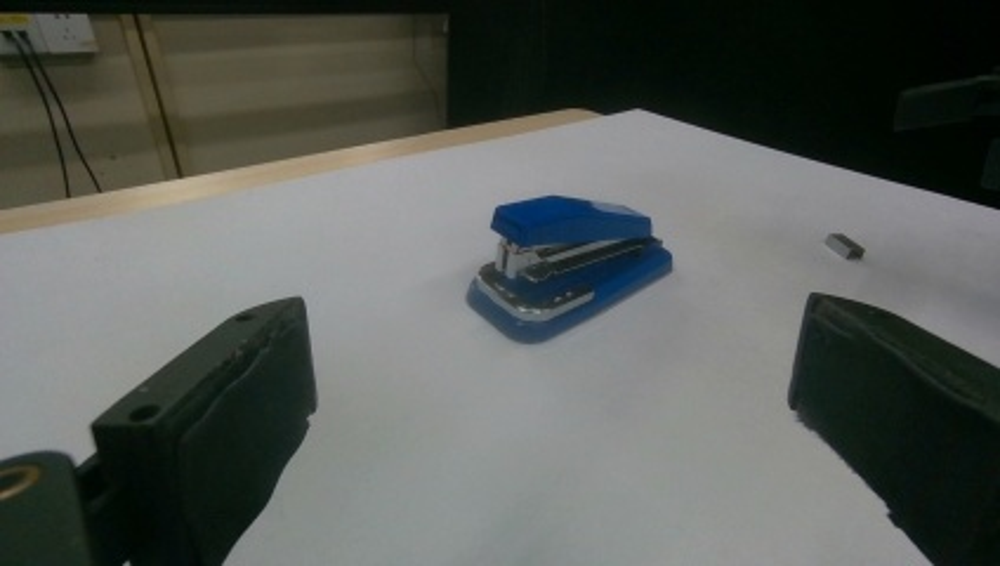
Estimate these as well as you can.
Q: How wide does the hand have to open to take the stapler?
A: 2.7 inches
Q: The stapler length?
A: 4.3 inches
